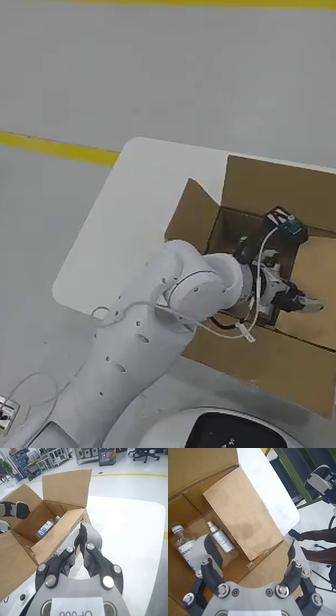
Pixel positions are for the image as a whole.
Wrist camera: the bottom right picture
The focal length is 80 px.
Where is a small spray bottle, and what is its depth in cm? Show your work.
Position in the image: (221, 541)
Edges: (208, 521), (231, 551)
Span in the image = sqrt((231 - 208)**2 + (551 - 521)**2) = 38 px
True span ~ 13.6 cm
Distance from the camera = focal length * true span / span in the image = 80 * 13.6 / 38 = 28.6 cm
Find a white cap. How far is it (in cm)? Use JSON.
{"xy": [177, 529], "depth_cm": 24.0}
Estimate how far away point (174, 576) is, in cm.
18.7
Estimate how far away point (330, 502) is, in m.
0.178
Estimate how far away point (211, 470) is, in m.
0.166
